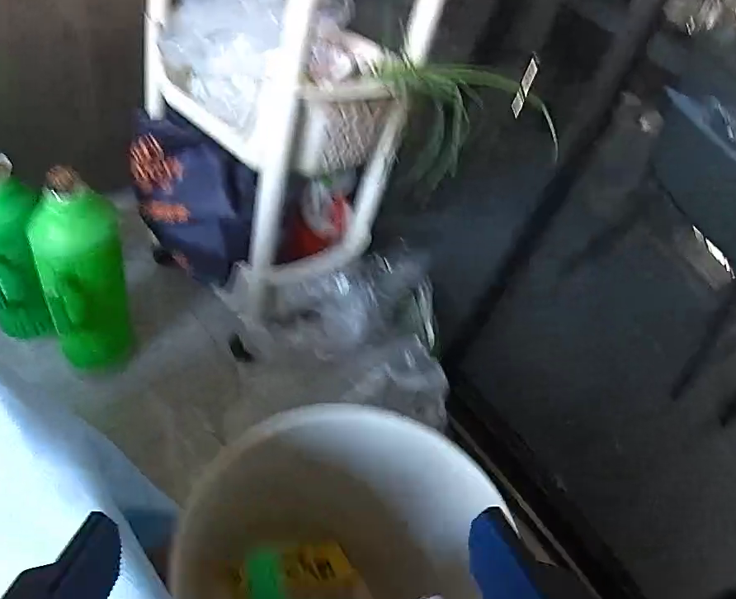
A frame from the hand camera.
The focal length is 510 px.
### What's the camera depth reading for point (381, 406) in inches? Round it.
24 in

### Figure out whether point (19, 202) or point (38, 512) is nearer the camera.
Point (38, 512)

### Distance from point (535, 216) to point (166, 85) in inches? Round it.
22 in

